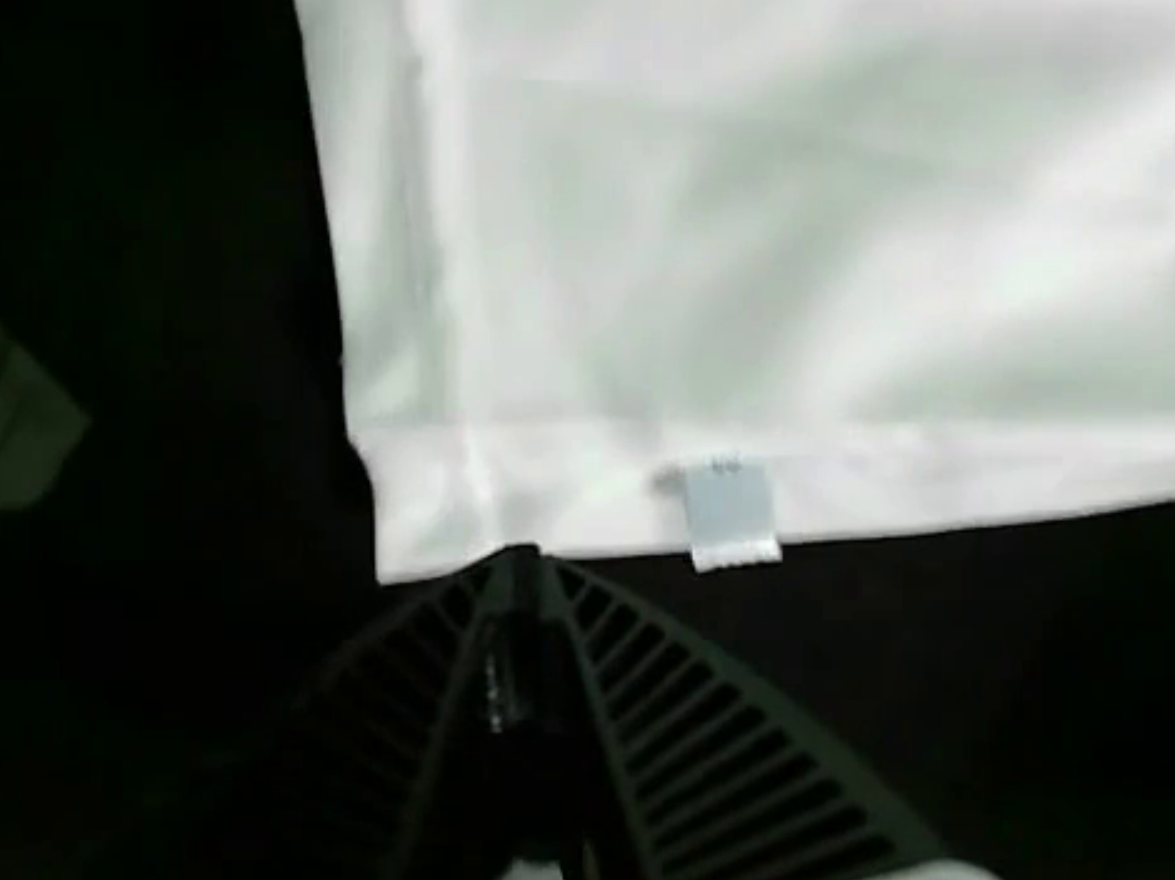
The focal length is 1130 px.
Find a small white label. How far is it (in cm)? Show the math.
Position in the image: (733, 516)
Edges: (722, 457), (737, 564)
Size in pixels = √((737 − 722)² + (564 − 457)²) = 108 px
Physical size ≈ 1.8 cm
Depth = focal length × physical size / size in pixels = 1130 × 1.8 / 108 = 18.8 cm
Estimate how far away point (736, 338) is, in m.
0.176
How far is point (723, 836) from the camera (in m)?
0.086
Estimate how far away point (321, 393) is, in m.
0.177
